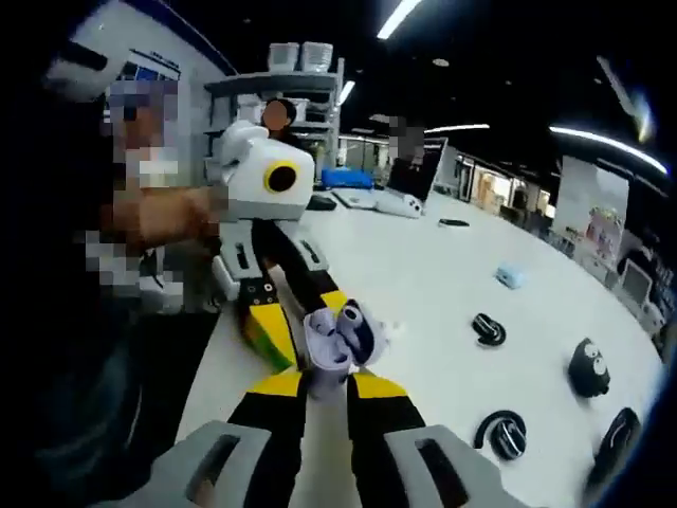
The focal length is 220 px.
Q1. How far is the spot at x=240, y=252 from where the picture was taken?
A1. about 15.3 cm

Q2. Say the depth of the spot at x=329, y=380.
A2. about 11.3 cm

Q3. Depth reading at the spot at x=475, y=298?
A3. about 22.4 cm

Q4. What is the distance between the camera and the spot at x=460, y=430?
A4. about 9.3 cm

Q5. If you measured straight from the spot at x=475, y=298 to the spot at x=240, y=252 with a ruler, what would you get?
A5. about 25.3 cm

Q6. So how far away from us is the spot at x=241, y=372 in this picture?
A6. about 13.6 cm

Q7. Please compare the spot at x=237, y=401 and the spot at x=397, y=419 and say which is nearer to the camera.
A7. the spot at x=397, y=419

